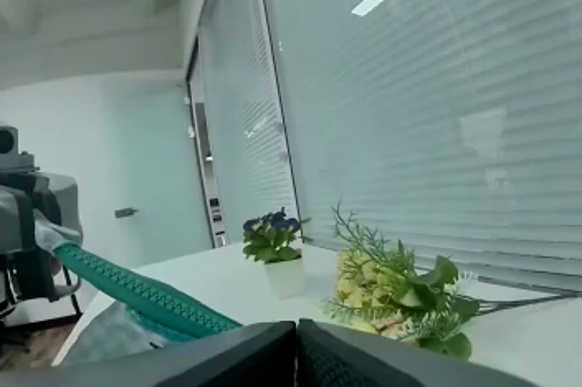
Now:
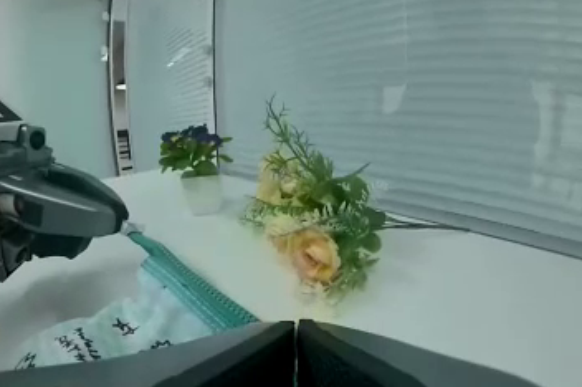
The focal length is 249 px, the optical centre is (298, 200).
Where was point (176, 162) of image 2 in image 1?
[258, 251]
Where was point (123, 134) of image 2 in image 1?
[214, 202]
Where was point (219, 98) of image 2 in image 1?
[296, 172]
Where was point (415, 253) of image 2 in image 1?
[515, 338]
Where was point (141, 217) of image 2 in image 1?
[230, 299]
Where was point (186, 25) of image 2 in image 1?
[256, 103]
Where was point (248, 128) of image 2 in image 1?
[329, 197]
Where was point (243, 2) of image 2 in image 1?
[303, 76]
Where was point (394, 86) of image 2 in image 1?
[471, 139]
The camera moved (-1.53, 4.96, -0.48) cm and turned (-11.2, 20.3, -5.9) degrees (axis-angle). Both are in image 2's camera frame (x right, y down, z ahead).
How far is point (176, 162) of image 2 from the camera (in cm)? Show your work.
In image 1: (258, 251)
Lens distortion: too large to triangulate
Depth by eye ≈ 35.7 cm
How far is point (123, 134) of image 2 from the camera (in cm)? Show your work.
In image 1: (214, 202)
Lens distortion: too large to triangulate
Depth by eye ≈ 209.1 cm
